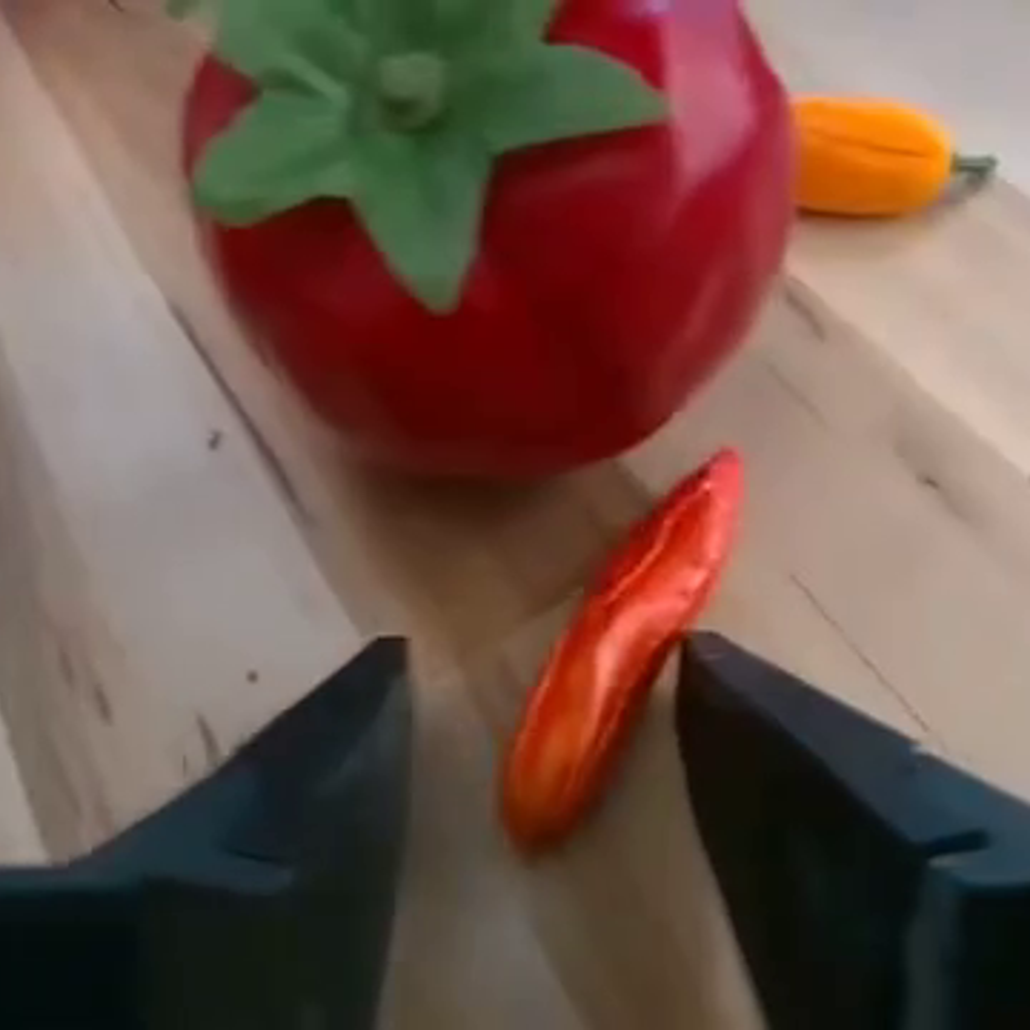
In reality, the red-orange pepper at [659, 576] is 0.4 inches wide.
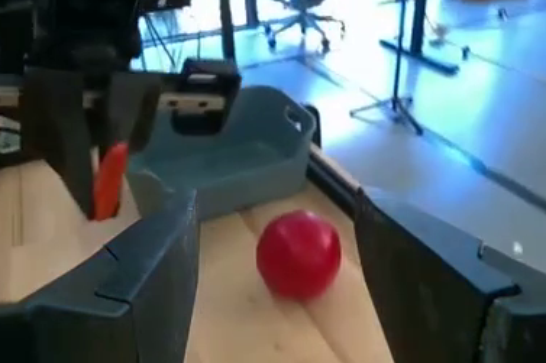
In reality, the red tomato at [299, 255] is 2.6 inches wide.
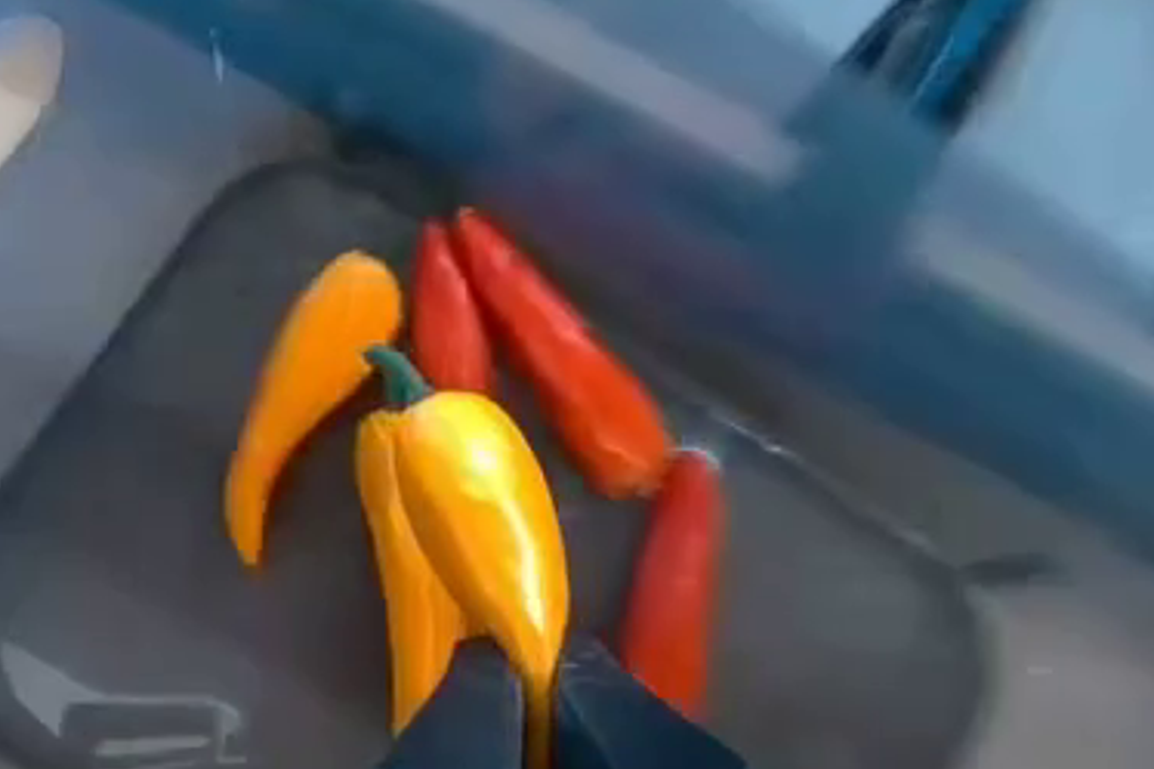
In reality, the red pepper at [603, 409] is 0.6 inches wide.
